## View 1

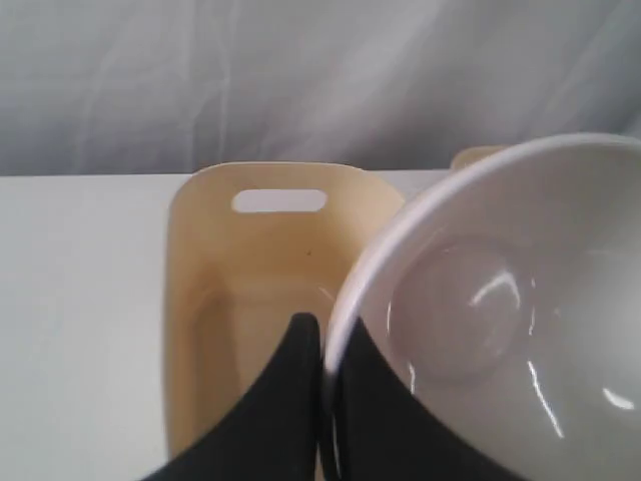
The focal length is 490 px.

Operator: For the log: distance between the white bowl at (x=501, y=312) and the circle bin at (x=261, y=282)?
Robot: 33.2cm.
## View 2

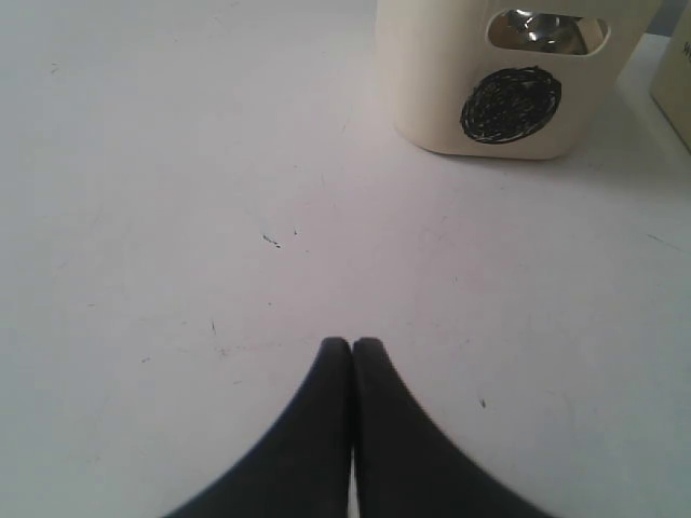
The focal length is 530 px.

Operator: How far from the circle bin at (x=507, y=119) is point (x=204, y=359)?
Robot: 26.2cm.
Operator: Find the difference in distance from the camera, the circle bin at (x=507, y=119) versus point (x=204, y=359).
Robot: 12.2cm.
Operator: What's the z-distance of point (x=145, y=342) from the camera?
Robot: 25.9cm.
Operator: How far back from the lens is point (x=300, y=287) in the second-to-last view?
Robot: 47.6cm.
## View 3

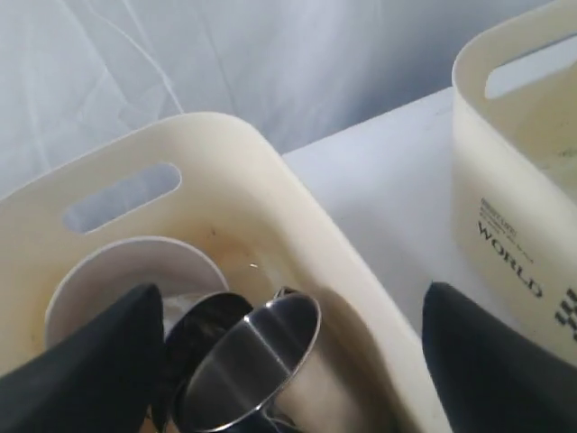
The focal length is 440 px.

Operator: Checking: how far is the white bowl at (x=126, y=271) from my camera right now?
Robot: 26.7cm.
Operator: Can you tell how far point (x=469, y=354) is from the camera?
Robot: 9.3cm.
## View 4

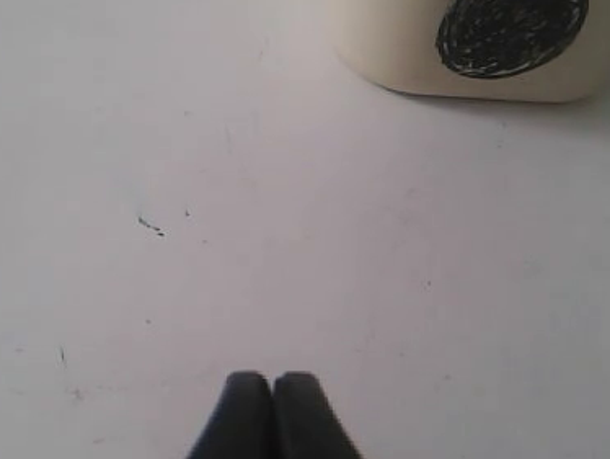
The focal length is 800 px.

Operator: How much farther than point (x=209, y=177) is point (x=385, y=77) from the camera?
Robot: 5.7cm.
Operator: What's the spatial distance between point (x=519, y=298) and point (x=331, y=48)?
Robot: 18.4cm.
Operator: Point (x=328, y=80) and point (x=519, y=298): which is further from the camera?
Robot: Point (x=328, y=80).
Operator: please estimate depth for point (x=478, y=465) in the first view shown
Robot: 6.1cm.
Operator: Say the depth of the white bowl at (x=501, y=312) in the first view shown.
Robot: 15.9cm.
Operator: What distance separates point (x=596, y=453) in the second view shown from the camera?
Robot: 24.6cm.
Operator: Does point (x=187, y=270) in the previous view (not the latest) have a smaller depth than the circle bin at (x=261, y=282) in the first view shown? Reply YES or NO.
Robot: YES.
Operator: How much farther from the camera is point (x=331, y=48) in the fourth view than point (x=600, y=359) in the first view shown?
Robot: 28.2cm.
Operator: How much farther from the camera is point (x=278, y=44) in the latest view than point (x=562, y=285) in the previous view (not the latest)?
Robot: 21.7cm.
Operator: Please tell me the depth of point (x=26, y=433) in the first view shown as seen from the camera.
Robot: 35.6cm.
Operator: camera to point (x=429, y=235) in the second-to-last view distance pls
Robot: 36.5cm.
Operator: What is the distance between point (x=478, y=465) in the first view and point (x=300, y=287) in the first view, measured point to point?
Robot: 41.8cm.
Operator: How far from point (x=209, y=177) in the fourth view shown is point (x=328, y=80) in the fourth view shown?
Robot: 10.3cm.
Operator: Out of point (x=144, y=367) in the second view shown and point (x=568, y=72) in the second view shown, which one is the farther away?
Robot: Point (x=568, y=72) in the second view shown.
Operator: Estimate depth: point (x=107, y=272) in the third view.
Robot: 25.8cm.
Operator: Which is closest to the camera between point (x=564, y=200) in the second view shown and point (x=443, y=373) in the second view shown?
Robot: Point (x=443, y=373) in the second view shown.
